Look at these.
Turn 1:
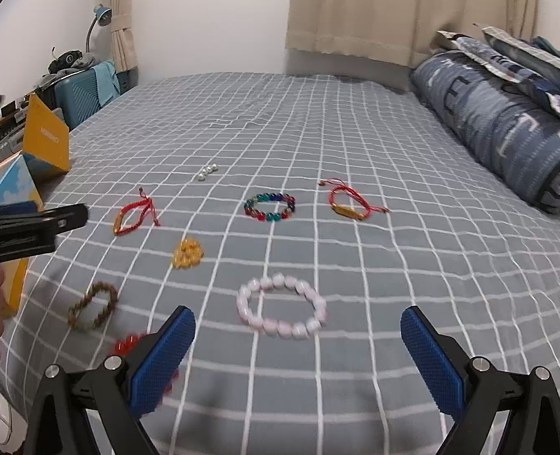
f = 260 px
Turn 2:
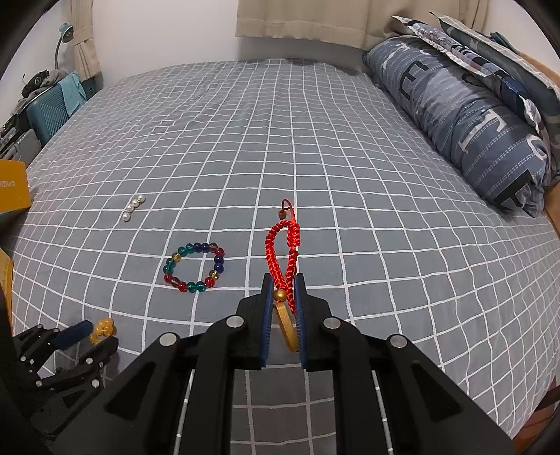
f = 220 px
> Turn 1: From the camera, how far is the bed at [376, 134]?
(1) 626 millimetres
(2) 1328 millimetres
(1) 626 millimetres
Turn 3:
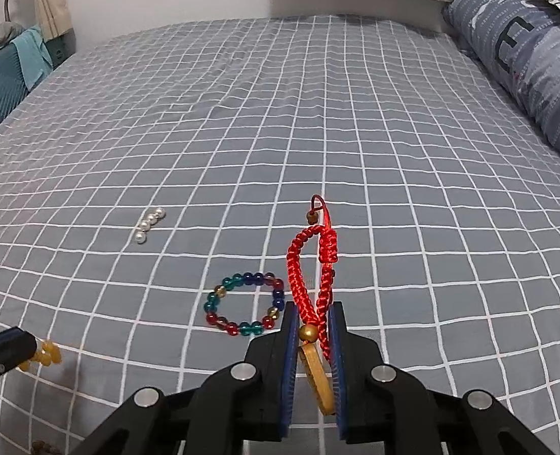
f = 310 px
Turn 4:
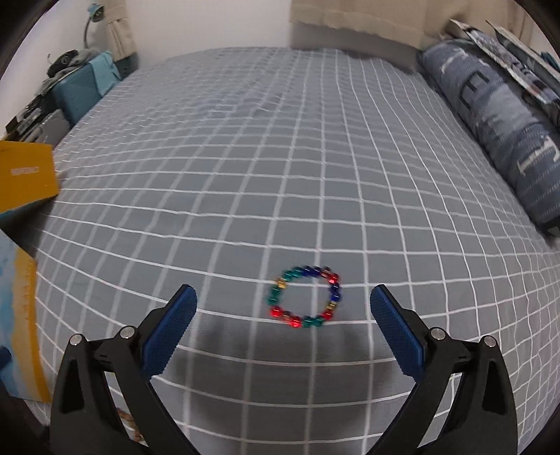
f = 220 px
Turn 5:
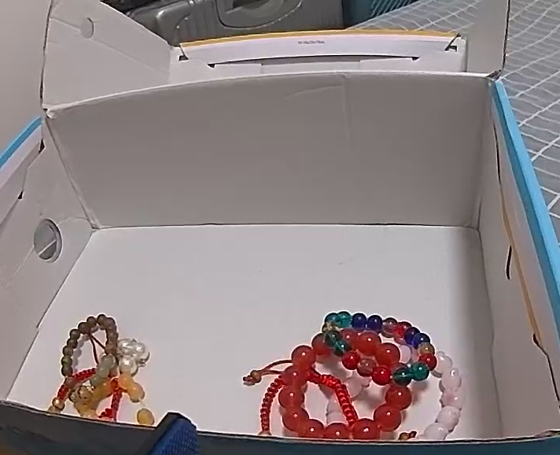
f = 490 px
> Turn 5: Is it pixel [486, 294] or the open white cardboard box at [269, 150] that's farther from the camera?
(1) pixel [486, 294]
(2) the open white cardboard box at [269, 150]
(2) the open white cardboard box at [269, 150]
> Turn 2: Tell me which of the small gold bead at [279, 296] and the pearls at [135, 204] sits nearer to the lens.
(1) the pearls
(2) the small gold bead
(2) the small gold bead
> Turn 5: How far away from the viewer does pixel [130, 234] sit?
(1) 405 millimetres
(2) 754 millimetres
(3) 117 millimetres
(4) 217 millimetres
(1) 405 millimetres
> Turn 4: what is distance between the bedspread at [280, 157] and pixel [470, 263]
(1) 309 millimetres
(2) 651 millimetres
(1) 309 millimetres
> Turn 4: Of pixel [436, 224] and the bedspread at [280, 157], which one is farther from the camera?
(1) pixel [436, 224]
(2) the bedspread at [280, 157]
(2) the bedspread at [280, 157]
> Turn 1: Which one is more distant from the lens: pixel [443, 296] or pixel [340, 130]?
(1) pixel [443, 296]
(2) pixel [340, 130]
(2) pixel [340, 130]
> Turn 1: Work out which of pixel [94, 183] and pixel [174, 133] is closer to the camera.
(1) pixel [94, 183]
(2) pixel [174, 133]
(1) pixel [94, 183]
